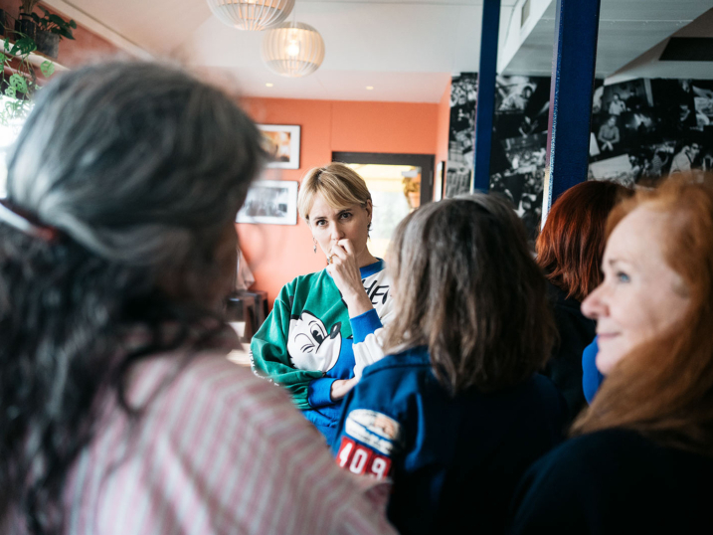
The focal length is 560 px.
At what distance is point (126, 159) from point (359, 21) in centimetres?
545

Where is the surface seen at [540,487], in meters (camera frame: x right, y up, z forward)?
(0.21, -0.25, 0.64)

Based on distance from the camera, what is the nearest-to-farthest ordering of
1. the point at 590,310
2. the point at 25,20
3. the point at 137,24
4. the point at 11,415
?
1. the point at 11,415
2. the point at 590,310
3. the point at 25,20
4. the point at 137,24

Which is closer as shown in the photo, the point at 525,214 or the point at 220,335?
the point at 220,335

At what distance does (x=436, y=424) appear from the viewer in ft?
2.92

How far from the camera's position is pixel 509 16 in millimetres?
5014

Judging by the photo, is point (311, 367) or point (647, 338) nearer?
point (647, 338)

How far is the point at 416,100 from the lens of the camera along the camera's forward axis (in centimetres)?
679

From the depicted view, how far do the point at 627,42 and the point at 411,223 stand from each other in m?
3.97

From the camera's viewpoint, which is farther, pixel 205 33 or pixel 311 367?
pixel 205 33

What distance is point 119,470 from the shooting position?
0.52 m

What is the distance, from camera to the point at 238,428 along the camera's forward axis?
20.9 inches

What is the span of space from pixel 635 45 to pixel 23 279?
469 cm

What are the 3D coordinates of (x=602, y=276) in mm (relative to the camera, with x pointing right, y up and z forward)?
(712, -27, 1632)

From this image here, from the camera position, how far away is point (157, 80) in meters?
0.59

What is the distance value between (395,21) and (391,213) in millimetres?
2340

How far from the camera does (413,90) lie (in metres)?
6.27

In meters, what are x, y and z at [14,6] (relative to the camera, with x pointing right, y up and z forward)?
(-2.12, 1.61, 3.42)

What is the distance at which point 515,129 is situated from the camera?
5470 millimetres

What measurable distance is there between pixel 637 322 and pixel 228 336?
20.1 inches

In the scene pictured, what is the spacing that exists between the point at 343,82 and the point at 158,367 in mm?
5853

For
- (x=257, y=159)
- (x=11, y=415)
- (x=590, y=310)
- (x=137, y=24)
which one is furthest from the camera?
(x=137, y=24)

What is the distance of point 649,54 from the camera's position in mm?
4686
